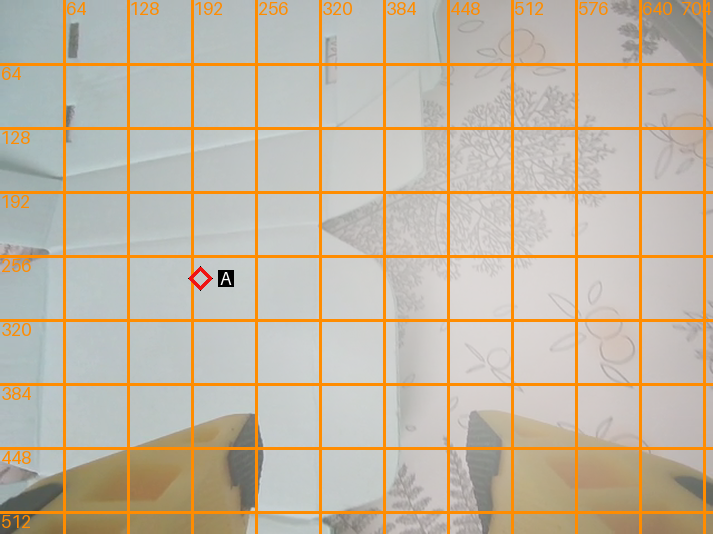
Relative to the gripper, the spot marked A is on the left.
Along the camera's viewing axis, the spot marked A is 7.0 inches out.
